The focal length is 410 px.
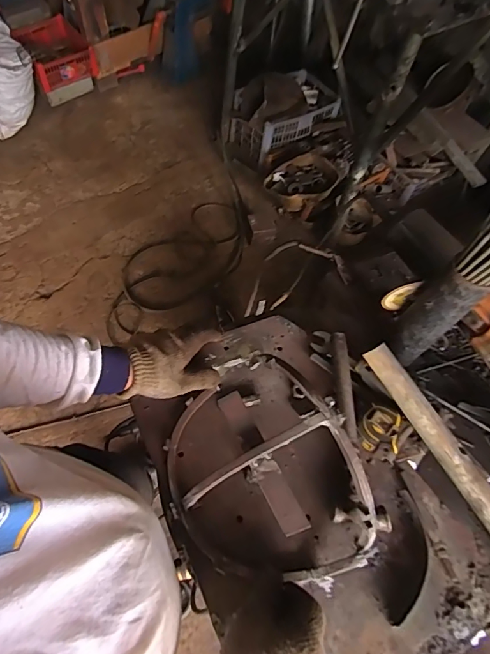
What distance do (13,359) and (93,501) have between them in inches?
6.63

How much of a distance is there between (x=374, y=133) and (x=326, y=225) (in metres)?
0.400

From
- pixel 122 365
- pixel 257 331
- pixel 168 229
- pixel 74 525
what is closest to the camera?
pixel 74 525

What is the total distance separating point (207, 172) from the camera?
1.763 metres

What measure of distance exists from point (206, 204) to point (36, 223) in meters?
0.732

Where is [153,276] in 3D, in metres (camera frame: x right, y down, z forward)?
(-0.368, -0.212, 1.530)

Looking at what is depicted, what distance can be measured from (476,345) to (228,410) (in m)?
0.327

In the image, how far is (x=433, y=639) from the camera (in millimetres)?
520

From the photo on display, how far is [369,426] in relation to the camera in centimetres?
56.7

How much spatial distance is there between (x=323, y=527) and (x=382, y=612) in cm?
8.6

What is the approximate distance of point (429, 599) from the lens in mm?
509

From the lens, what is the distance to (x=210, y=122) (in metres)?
1.870

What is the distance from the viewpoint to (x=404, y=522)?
21.50 inches

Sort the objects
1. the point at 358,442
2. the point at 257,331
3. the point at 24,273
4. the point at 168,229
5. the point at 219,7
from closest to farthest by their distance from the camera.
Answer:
the point at 358,442 < the point at 257,331 < the point at 24,273 < the point at 168,229 < the point at 219,7

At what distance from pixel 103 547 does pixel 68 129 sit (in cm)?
198.9

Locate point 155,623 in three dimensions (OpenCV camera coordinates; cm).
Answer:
(-7.6, 22.6, 34.7)

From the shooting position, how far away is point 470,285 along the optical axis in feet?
1.578

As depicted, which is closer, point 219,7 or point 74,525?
point 74,525

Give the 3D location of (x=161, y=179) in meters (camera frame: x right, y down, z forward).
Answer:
(-0.386, -0.686, 1.726)

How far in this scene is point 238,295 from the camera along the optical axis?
5.068ft

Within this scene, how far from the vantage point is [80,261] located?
1511 millimetres

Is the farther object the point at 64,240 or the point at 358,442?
the point at 64,240

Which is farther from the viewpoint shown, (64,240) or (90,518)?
(64,240)
